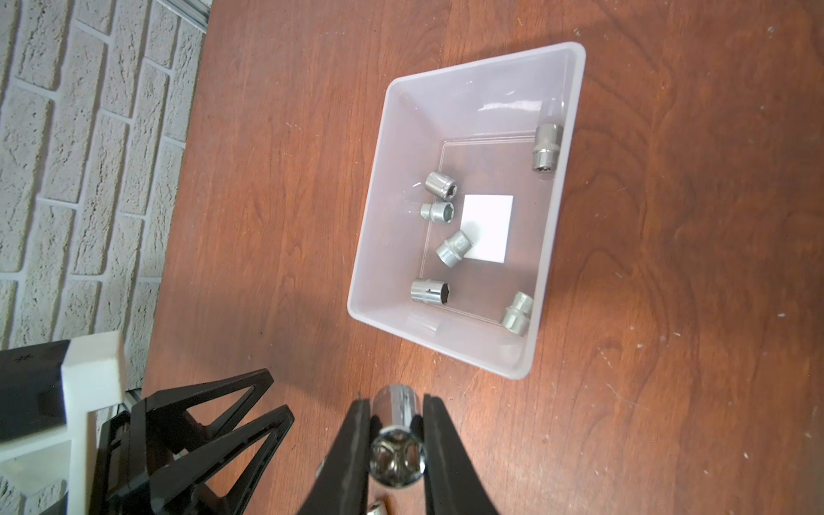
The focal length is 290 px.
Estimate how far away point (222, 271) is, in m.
0.434
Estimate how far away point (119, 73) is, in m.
0.544
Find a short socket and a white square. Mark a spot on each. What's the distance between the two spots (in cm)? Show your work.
Short socket: at (456, 245), depth ≈ 21.2 cm
White square: at (487, 210), depth ≈ 21.4 cm
Difference across the image ≈ 3.4 cm
Depth difference = 21.4 − 21.2 = 0.2 cm
Straight-line distance = √(difference across the image² + depth difference²) = √(3.4² + 0.2²) = 3.4 cm
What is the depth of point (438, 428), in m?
0.070
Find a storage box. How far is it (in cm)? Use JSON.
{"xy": [461, 119], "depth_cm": 20.7}
